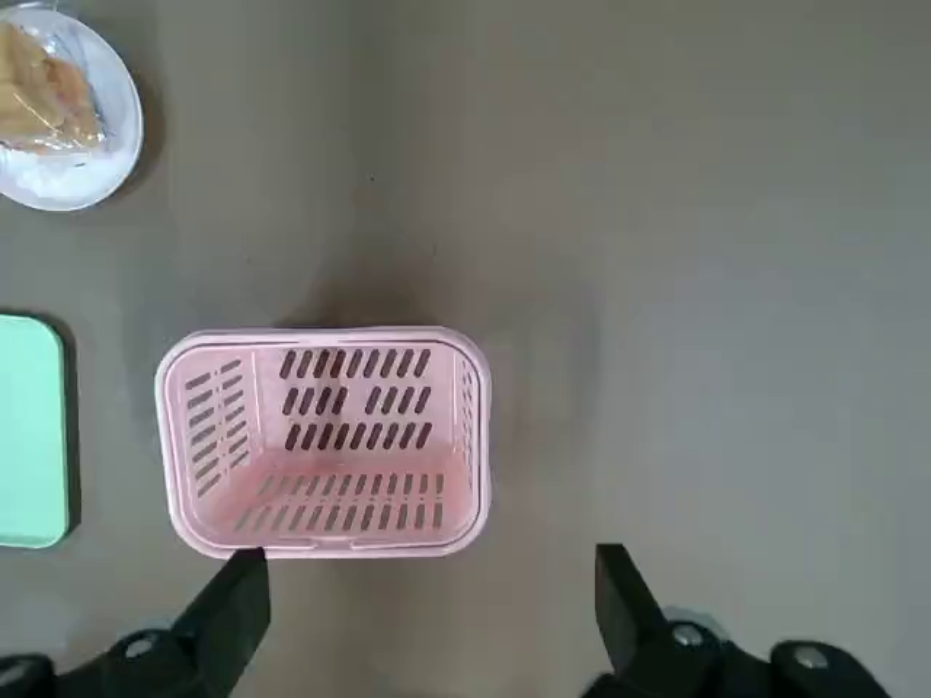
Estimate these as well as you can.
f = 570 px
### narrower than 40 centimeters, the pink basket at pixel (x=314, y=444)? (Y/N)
Y

